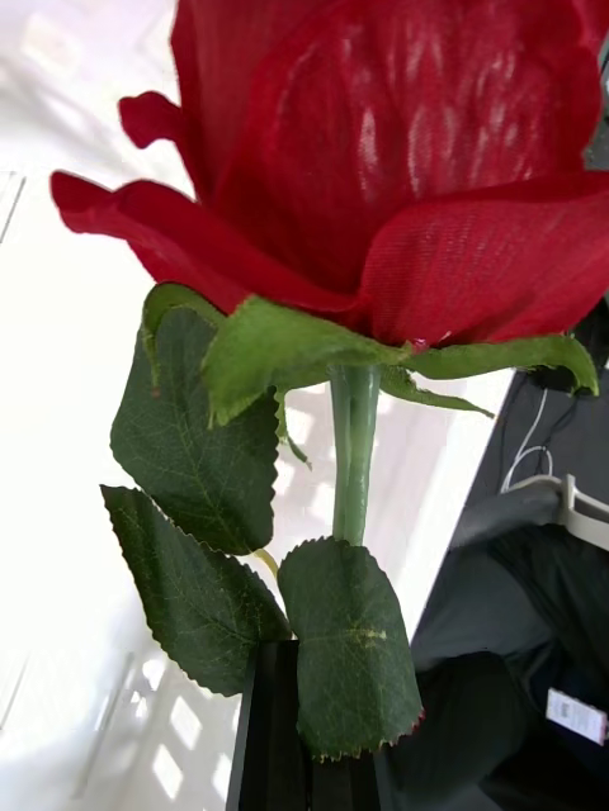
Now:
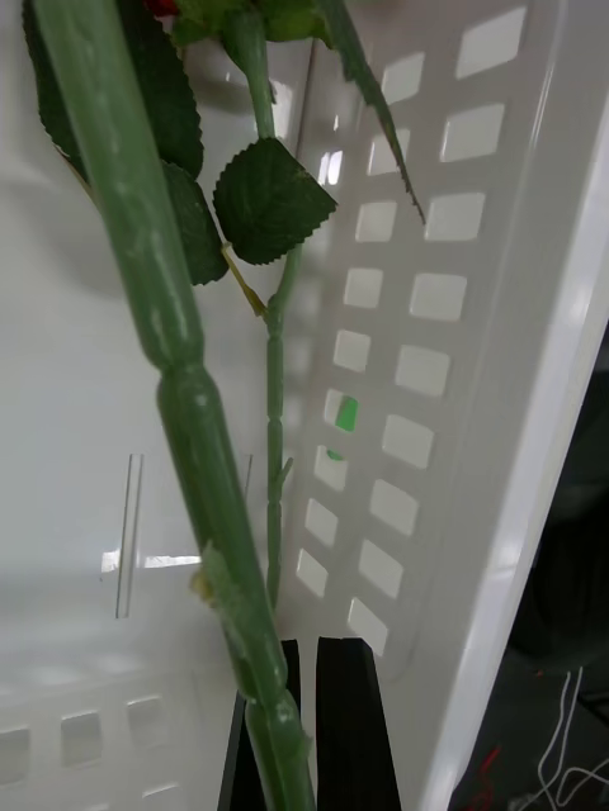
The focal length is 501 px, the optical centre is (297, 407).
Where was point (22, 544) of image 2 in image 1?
out of view
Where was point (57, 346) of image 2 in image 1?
out of view
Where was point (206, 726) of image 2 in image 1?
out of view
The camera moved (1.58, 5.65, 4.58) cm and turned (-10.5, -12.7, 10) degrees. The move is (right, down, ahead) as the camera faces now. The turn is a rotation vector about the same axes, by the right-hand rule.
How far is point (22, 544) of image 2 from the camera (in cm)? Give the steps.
In image 1: out of view, so can't triangulate
Depth ≈ 18.2 cm
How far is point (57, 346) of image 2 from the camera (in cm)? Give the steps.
In image 1: out of view, so can't triangulate
Depth ≈ 17.0 cm
